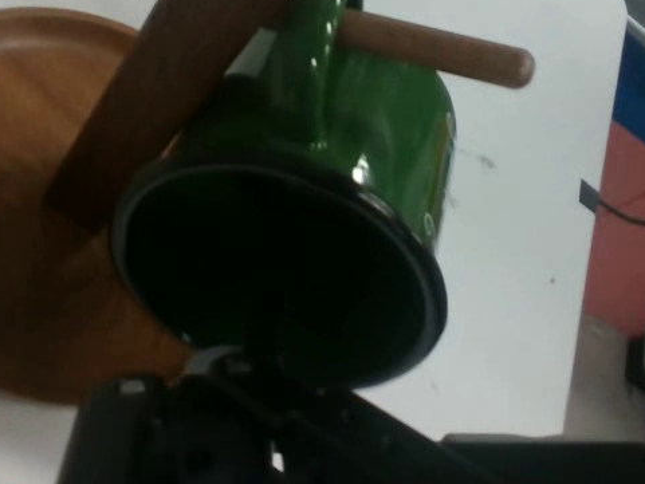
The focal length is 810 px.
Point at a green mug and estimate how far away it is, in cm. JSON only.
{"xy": [278, 239], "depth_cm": 25.7}
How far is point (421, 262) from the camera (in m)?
0.192
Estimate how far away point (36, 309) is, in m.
0.263
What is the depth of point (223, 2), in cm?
18.2
